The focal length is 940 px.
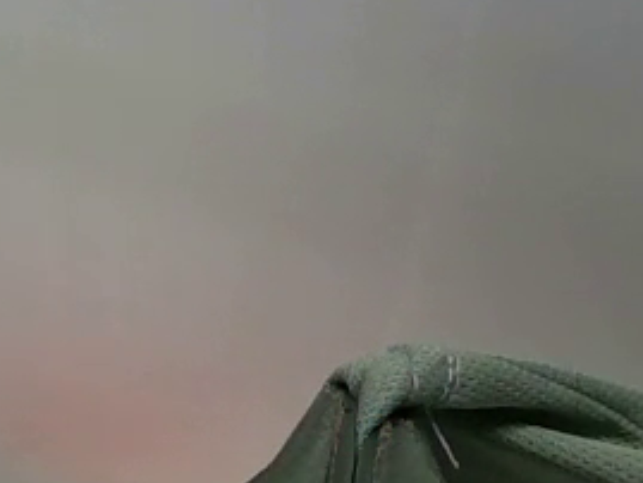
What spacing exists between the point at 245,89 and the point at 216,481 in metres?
0.283

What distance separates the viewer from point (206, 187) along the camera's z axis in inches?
17.66

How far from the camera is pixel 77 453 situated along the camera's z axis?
61.7 cm

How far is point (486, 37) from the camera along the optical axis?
0.361 metres

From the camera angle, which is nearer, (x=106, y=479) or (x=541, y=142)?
(x=541, y=142)

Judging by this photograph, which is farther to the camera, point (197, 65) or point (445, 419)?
point (197, 65)

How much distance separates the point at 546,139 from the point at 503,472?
252mm

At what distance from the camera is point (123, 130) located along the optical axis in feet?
1.456

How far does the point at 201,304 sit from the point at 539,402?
366 mm

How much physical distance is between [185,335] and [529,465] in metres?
0.384

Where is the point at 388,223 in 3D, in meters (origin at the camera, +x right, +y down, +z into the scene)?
(0.031, -0.008, 0.428)

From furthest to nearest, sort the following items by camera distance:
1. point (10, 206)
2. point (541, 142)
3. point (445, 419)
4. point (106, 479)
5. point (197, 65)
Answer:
1. point (106, 479)
2. point (10, 206)
3. point (197, 65)
4. point (541, 142)
5. point (445, 419)

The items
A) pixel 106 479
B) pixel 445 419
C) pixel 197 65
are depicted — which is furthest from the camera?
pixel 106 479

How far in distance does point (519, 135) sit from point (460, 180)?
0.035 m

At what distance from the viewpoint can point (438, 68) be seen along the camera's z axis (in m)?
0.375

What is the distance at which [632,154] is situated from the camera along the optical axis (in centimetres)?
37.0

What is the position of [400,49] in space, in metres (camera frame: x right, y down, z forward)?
(0.032, -0.075, 0.375)

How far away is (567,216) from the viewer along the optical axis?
0.396 meters

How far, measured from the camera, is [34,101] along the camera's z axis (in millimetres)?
449

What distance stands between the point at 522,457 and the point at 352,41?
0.261m

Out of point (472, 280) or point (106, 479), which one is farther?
point (106, 479)

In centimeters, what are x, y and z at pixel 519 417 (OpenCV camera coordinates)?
(3.2, 2.8, 14.5)

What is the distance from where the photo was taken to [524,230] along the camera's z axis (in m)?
0.407
